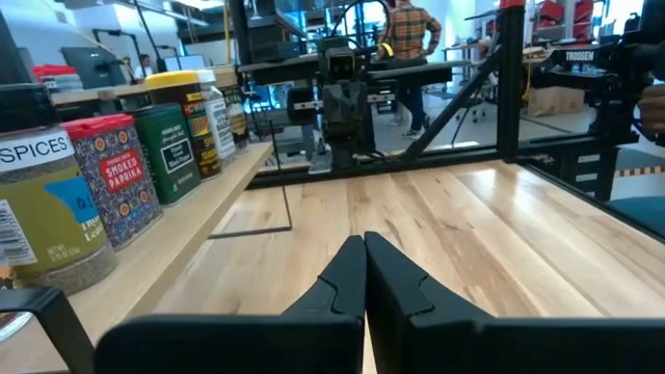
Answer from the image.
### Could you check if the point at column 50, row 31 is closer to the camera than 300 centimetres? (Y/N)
N

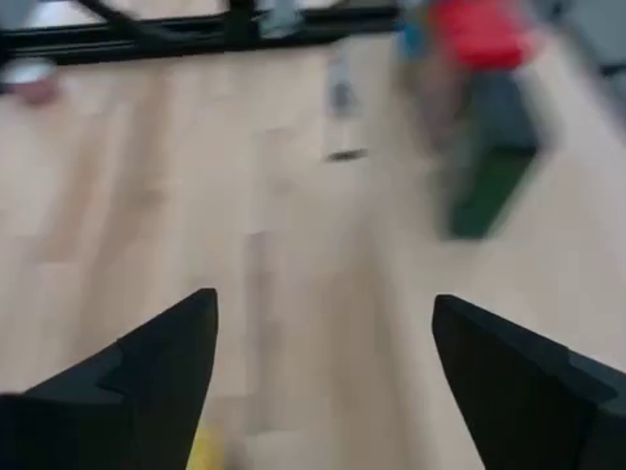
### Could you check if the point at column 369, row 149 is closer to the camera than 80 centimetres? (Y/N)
Y

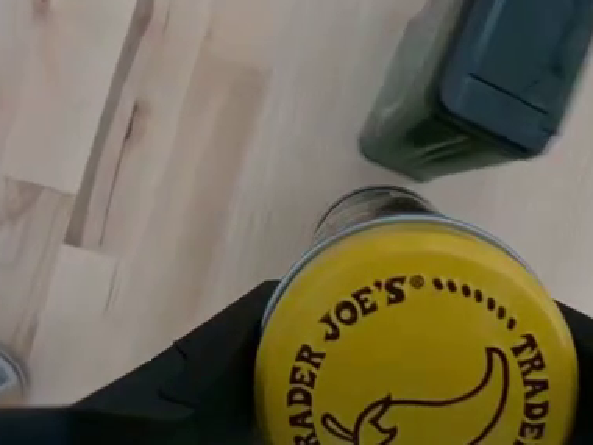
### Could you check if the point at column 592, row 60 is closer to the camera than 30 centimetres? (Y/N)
Y

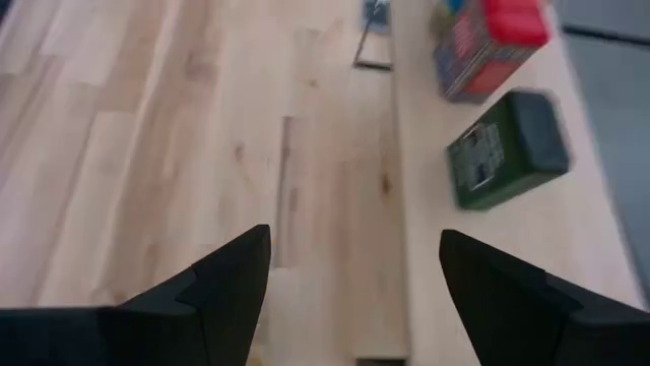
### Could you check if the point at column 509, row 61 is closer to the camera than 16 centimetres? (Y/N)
N

